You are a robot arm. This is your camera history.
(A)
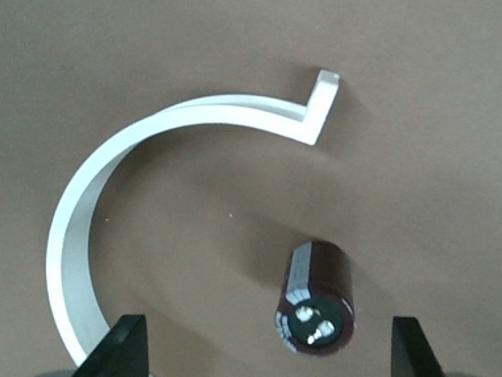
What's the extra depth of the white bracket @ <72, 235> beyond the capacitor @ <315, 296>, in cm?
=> 4.1 cm
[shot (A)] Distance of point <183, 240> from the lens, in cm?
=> 24.0 cm
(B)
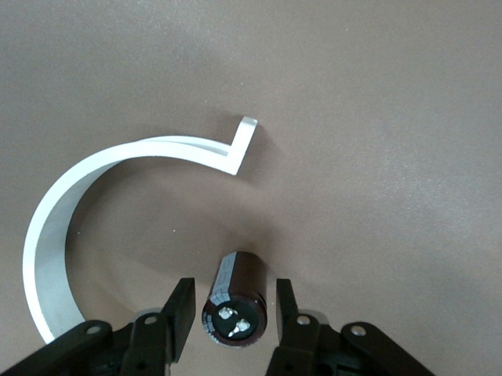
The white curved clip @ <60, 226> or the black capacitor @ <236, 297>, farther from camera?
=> The white curved clip
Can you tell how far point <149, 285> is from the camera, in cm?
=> 18.5 cm
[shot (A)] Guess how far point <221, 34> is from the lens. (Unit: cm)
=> 21.2 cm
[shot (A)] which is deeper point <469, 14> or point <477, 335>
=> Point <477, 335>
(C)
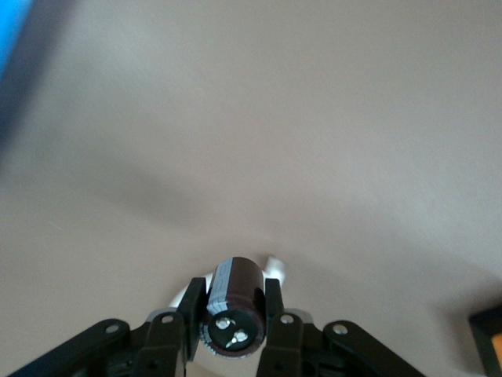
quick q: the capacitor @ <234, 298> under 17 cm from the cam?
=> Yes
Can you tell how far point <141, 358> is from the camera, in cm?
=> 8.8 cm
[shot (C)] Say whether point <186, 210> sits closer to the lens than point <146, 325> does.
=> No
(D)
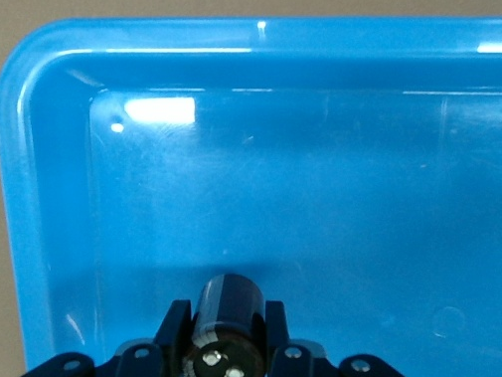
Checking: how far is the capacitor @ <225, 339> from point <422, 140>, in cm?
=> 11.8 cm
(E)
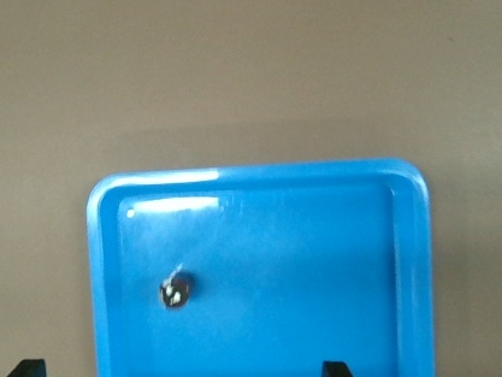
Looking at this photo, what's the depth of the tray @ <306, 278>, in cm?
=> 48.4 cm
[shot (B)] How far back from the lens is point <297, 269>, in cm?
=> 17.8 cm
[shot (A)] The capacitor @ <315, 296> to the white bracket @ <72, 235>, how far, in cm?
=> 11.0 cm
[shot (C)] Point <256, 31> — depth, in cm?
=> 25.1 cm
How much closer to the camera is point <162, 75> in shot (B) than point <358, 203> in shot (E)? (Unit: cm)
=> 32.5 cm
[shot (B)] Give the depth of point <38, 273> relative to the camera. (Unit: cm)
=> 16.3 cm
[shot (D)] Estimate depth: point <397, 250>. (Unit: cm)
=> 18.1 cm
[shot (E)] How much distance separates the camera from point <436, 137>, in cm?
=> 48.5 cm
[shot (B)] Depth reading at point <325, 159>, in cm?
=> 16.4 cm
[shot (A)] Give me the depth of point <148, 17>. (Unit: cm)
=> 21.5 cm
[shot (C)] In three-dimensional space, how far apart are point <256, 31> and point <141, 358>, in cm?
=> 24.6 cm
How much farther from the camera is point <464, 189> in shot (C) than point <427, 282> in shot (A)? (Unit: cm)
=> 4.7 cm
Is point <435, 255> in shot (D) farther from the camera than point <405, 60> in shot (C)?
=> No
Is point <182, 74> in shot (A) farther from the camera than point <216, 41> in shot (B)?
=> Yes
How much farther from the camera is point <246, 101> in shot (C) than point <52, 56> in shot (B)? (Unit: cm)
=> 10.1 cm
